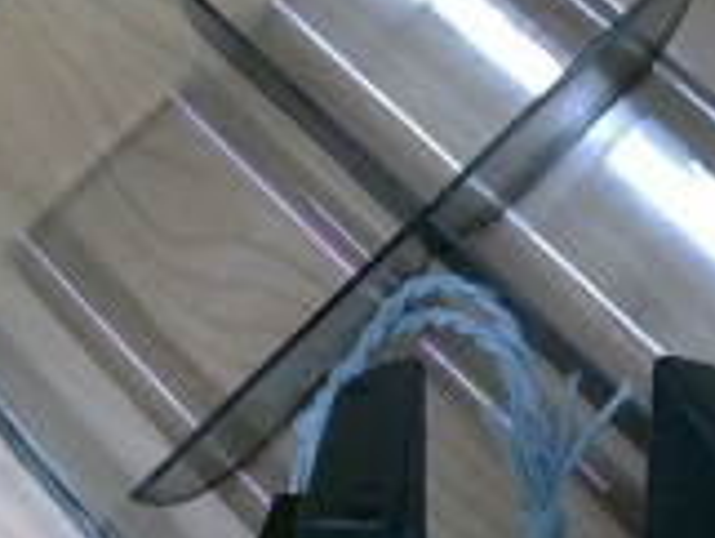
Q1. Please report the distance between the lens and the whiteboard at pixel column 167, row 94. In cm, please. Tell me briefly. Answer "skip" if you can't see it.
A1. skip

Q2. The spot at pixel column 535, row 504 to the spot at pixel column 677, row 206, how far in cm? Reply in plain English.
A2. Straight-line distance, the spot at pixel column 535, row 504 to the spot at pixel column 677, row 206: 5.8 centimeters.

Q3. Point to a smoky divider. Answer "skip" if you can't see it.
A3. column 450, row 215

